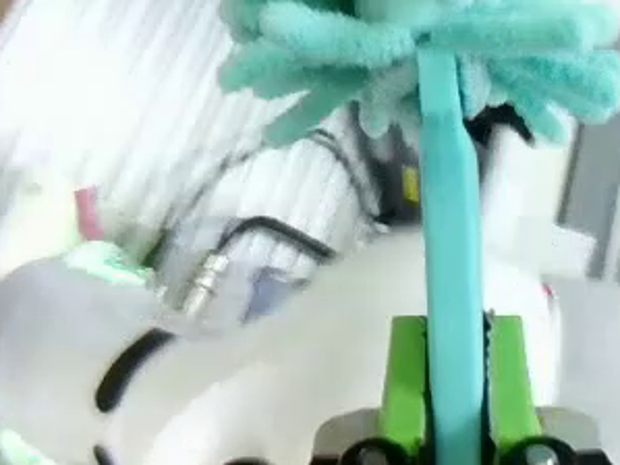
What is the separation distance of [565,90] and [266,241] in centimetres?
56.4

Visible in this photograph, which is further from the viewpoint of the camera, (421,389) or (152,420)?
(152,420)

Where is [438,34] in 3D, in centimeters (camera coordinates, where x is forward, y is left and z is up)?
(11.9, -2.1, 3.2)

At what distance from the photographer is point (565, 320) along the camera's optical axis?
614 millimetres

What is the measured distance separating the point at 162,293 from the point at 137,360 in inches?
6.67

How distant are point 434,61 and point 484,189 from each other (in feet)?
2.224

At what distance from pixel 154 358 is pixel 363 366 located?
129mm

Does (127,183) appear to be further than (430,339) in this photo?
Yes

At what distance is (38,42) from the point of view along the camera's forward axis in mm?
533

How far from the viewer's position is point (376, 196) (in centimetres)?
78.1

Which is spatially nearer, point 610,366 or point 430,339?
point 430,339

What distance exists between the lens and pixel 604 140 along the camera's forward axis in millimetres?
949

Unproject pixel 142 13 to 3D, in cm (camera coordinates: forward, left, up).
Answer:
(59.0, 14.0, 17.6)

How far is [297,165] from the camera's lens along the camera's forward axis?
2.357 ft

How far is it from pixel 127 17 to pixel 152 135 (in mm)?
99

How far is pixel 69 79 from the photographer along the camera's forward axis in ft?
1.818

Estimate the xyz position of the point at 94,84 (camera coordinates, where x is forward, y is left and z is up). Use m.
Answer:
(0.568, 0.171, 0.113)

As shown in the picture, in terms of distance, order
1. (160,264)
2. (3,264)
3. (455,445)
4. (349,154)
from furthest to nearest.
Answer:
(349,154)
(160,264)
(3,264)
(455,445)

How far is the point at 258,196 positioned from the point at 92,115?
0.599 feet

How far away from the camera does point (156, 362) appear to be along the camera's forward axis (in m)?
0.379

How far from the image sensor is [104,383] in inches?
15.36

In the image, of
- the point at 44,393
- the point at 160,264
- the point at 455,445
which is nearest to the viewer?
the point at 455,445

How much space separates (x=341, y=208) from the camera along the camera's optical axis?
762 millimetres
